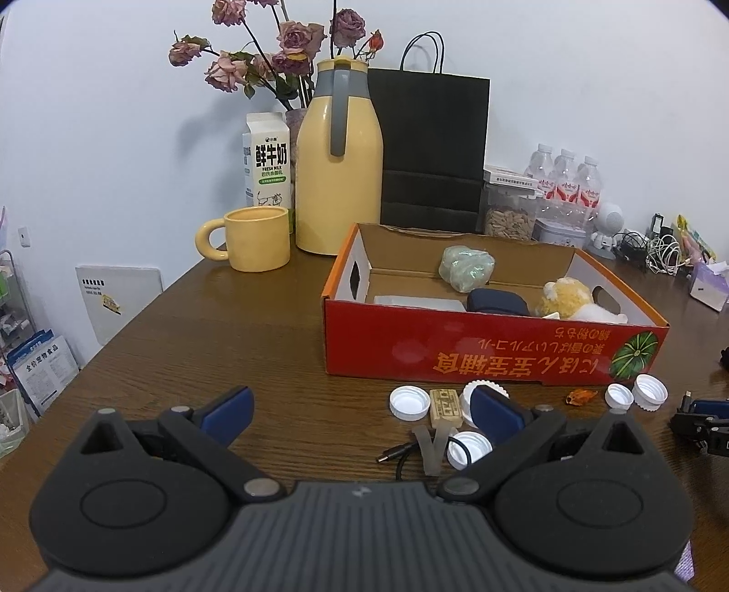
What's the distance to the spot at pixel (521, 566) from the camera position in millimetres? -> Approximately 36 mm.
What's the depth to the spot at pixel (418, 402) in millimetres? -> About 243 mm.
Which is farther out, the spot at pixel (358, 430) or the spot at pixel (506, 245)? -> The spot at pixel (506, 245) is further away.
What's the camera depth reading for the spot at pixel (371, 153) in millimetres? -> Looks like 472 mm.
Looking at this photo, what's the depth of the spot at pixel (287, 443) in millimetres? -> Depth: 213 mm.
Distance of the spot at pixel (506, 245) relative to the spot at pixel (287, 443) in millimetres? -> Looks like 378 mm.
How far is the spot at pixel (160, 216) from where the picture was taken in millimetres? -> That's 790 mm.
